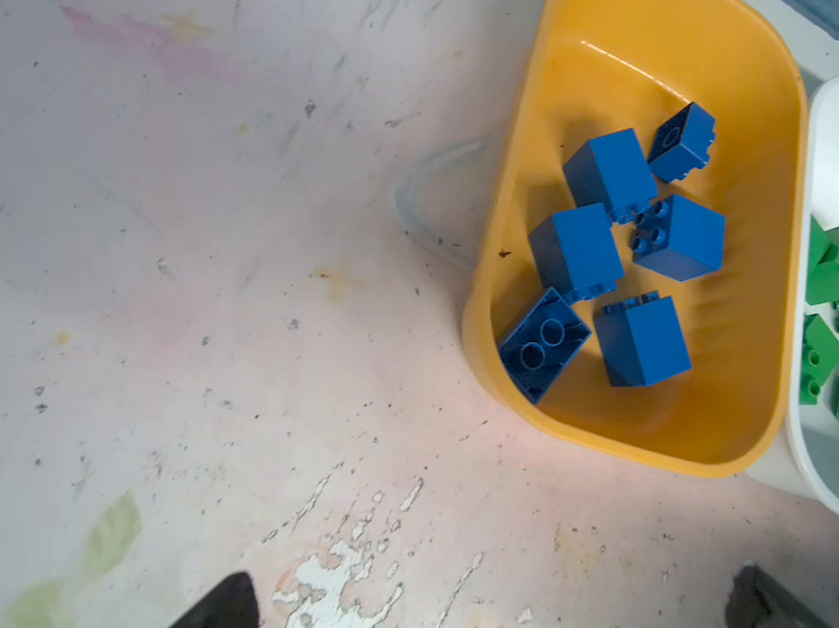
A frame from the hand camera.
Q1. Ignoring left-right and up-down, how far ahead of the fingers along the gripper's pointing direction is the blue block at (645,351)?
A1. 153 mm

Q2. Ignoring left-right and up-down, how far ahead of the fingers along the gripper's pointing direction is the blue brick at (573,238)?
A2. 175 mm

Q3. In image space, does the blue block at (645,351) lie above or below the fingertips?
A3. above

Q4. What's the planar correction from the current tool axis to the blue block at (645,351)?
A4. right 83 mm, then down 43 mm

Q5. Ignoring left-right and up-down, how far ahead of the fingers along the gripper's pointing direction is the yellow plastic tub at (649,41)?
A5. 275 mm

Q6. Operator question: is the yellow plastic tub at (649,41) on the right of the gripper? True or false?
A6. true

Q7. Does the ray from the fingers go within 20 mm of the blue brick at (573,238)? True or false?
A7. false

